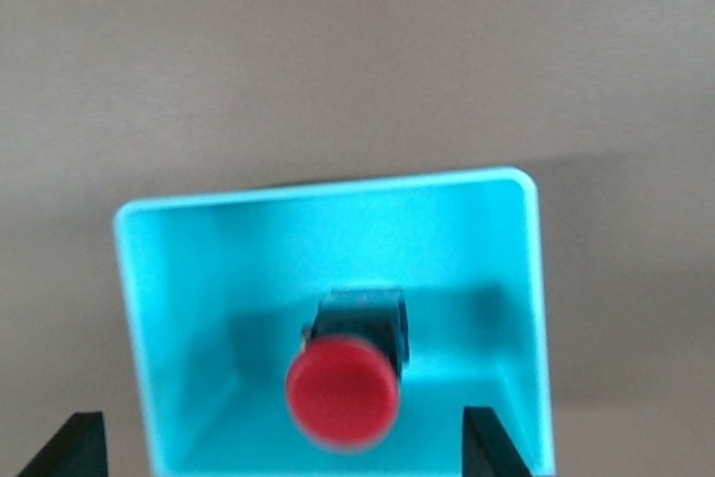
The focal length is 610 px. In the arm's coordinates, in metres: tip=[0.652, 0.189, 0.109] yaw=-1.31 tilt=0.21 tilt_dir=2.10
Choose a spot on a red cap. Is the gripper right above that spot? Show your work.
Red cap: at (343, 390)
Going straight down, the gripper lands at: (313, 374)
Error right in the picture ≈ 0.010 m
Error up in the picture ≈ -0.005 m
Picture right, in the arm's axes = (cos(yaw), sin(yaw)) = (cos(-1.31), sin(-1.31)) = (0.258, -0.966)
Picture up, in the arm's axes = (-sin(yaw), cos(yaw)) = (0.966, 0.258)
Move = error right · picture right + error up · picture up = 0.010 · (0.258, -0.966) + (-0.005) · (0.966, 0.258) = (-0.002, -0.011) m
Goal = tip + move = (0.652, 0.189) + (-0.002, -0.011) = (0.650, 0.178) m
Length of the move = √((-0.002)² + (-0.011)²) = 0.011 m
Lined up (within 0.02 m)? 0.011 < 0.02, so yes
